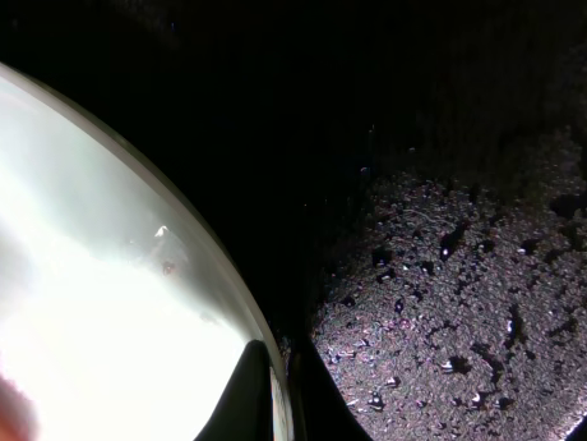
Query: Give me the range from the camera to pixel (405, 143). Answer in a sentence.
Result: The range from the camera to pixel (405, 143) is 7.9 centimeters.
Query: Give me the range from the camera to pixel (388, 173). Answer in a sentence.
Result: The range from the camera to pixel (388, 173) is 8.1 centimeters.
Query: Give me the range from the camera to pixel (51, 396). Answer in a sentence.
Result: The range from the camera to pixel (51, 396) is 11.1 centimeters.
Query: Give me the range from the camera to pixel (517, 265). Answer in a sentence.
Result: The range from the camera to pixel (517, 265) is 8.7 centimeters.
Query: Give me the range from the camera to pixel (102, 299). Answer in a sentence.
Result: The range from the camera to pixel (102, 299) is 10.0 centimeters.
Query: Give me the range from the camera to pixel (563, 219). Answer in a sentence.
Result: The range from the camera to pixel (563, 219) is 8.2 centimeters.
